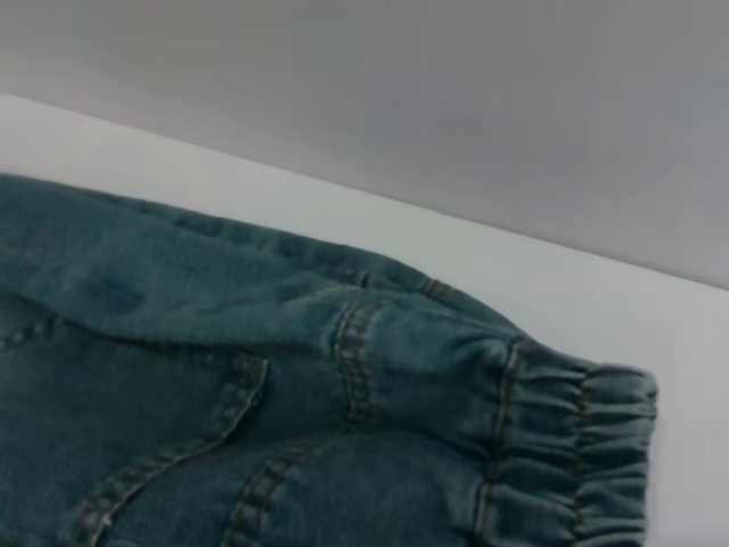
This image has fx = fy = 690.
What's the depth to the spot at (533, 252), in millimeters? The spot at (533, 252) sits about 314 mm away.
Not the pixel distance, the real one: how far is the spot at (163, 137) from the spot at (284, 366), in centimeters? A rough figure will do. Roughly 18 cm in a straight line.
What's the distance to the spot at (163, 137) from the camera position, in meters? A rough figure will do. Depth: 0.38 m.
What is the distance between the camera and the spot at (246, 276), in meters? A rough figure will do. It's about 0.29 m away.
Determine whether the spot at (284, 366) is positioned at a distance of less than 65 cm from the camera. yes
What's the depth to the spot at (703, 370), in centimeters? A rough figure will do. The camera is 27 cm from the spot at (703, 370).
